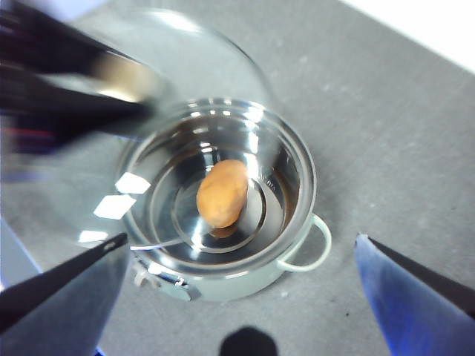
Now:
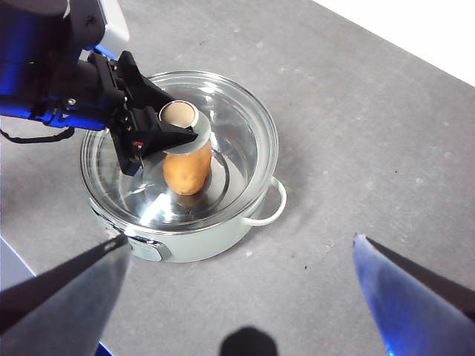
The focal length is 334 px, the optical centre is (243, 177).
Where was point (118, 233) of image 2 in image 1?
[145, 269]
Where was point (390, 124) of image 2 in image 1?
[448, 153]
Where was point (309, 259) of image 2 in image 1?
[352, 305]
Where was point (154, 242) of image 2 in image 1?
[184, 284]
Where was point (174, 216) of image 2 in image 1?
[204, 248]
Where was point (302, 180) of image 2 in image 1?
[345, 213]
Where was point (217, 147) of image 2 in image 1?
[254, 176]
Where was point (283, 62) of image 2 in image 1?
[328, 79]
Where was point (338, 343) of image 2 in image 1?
out of view
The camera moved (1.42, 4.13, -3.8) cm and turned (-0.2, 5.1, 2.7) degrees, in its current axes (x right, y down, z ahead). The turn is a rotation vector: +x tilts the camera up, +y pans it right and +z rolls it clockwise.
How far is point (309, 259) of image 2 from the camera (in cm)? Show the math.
Same point in image 1: (352, 305)
Lens distortion: small
Corrected for the turn = (352, 305) rotated by (0.2, -5.1, -2.7) degrees = (326, 296)
Disparity in y = 296 - 259 = 37 px
Pixels from centre = 296 - 177 = 119 px
Depth = (focal length · move down - pixels from centre · move ahead) / disparity = (334 · 4.13 - 119 · (-3.8)) / 37 = (1379.42 - (-452.2)) / 37 = 1831.62 / 37 = 49.5 cm
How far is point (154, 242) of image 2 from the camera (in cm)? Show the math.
Same point in image 1: (184, 284)
Lens distortion: small
Corrected for the turn = (184, 284) rotated by (0.2, -5.1, -2.7) degrees = (158, 288)
Disparity in y = 288 - 242 = 46 px
Pixels from centre = 288 - 177 = 111 px
Depth = (focal length · move down - pixels from centre · move ahead) / disparity = (334 · 4.13 - 111 · (-3.8)) / 46 = (1379.42 - (-421.8)) / 46 = 1801.22 / 46 = 39.2 cm
